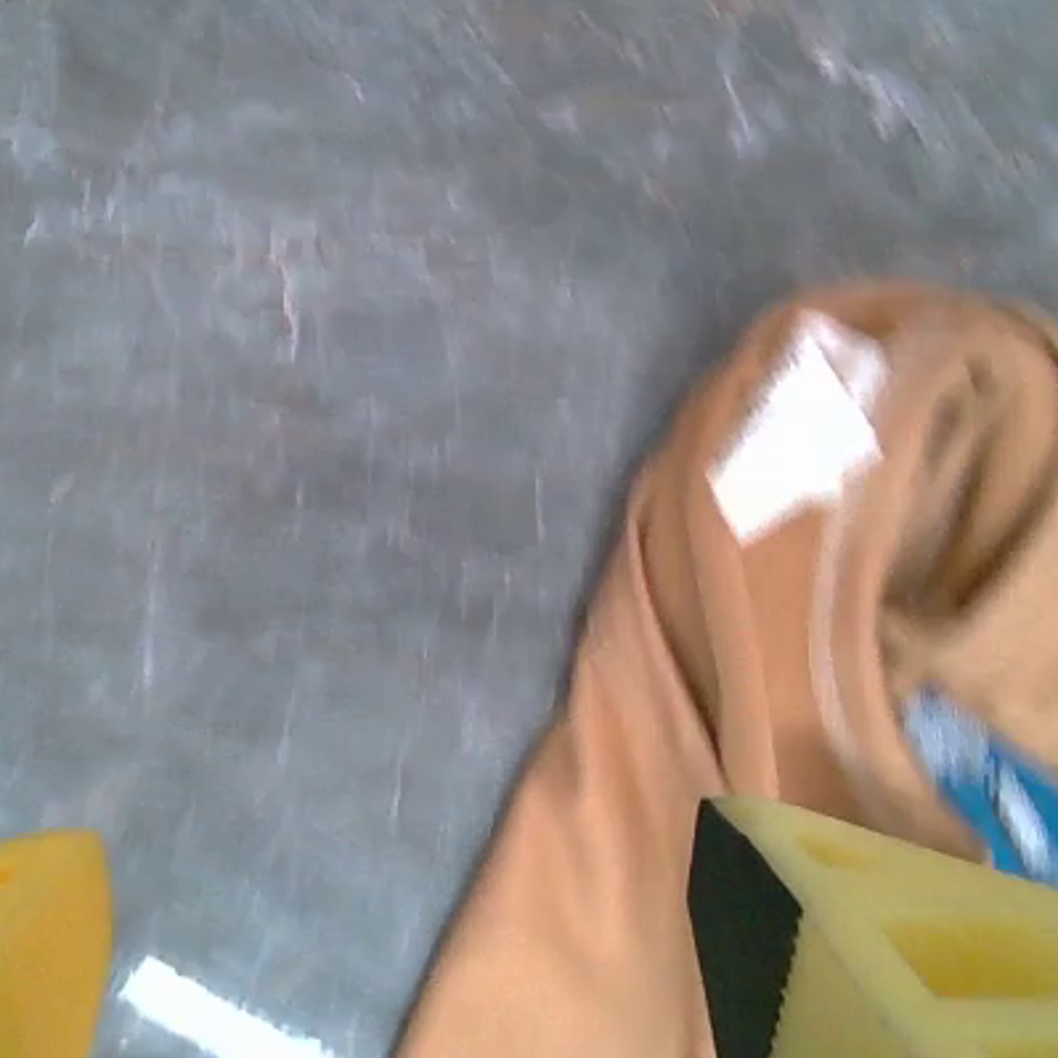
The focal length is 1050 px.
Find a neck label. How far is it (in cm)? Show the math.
Location: (791, 436)
Opposite edges: (745, 542), (872, 339)
Size in pixels = sqrt((872 - 745)^2 + (542 - 339)^2) = 239 px
Real size ≈ 3.6 cm
Distance from the camera = focal length * real size / size in pixels = 1050 * 3.6 / 239 = 15.8 cm
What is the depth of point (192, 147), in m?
0.180
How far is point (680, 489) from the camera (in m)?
0.172
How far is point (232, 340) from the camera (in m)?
0.183
